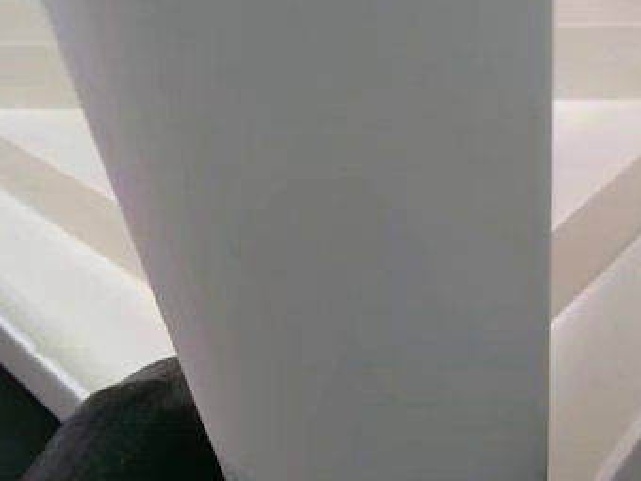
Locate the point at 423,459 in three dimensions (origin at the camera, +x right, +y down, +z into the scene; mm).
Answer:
(9, 19, 65)

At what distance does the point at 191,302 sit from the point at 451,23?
31 mm

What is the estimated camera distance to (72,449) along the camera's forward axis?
0.234ft

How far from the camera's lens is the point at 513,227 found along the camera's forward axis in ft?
0.20

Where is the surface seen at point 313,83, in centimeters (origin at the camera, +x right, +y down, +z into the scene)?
(0.0, -1.1, 5.5)

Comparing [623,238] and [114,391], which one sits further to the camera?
[623,238]

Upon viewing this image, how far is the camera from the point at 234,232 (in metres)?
0.06

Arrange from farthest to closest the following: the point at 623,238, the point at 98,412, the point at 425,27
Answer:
the point at 623,238 > the point at 98,412 > the point at 425,27

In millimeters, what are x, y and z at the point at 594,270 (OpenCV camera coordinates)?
(73, 8, 196)

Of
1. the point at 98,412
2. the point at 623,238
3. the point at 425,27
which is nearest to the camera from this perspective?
the point at 425,27

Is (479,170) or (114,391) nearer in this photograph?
(479,170)

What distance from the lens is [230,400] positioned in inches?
2.61

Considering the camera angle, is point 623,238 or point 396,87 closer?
point 396,87

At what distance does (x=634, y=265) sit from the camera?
20.0cm

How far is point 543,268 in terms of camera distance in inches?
2.63

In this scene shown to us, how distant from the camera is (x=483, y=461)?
0.07 meters

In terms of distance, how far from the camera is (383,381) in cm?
6.0

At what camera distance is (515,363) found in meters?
0.07

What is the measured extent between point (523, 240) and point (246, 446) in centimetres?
3.1
